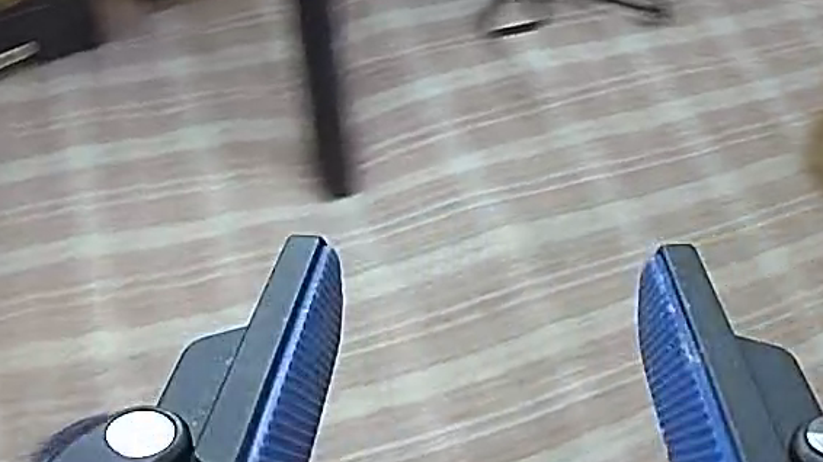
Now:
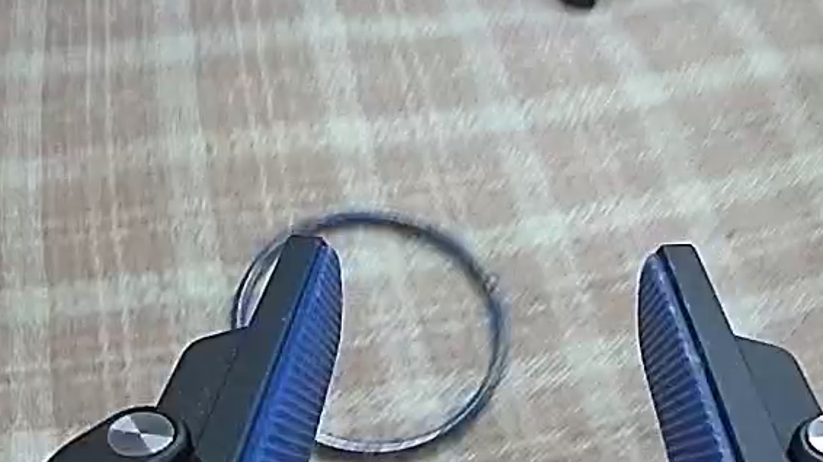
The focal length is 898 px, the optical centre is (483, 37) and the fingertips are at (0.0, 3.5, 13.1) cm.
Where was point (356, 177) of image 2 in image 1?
[115, 383]
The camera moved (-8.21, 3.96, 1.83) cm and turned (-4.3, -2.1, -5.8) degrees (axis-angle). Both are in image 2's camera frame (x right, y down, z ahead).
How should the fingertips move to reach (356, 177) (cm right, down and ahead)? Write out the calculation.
In image 1: (115, 383)
Lens distortion: too large to triangulate
Depth ≈ 24.8 cm
Right of the camera = (x - centre x) × depth / focal length = (356 - 483) × 24.8 / 898 = -3.5 cm
Down from the camera = (y - centre y) × depth / focal length = (177 - 37) × 24.8 / 898 = 3.9 cm
Offset = (right, down, depth) - fingertips = (-3.5, 3.9, 24.8) - (0.0, 3.5, 13.1) = (-3.5, 0.4, 11.7) cm
Between the fingers? no
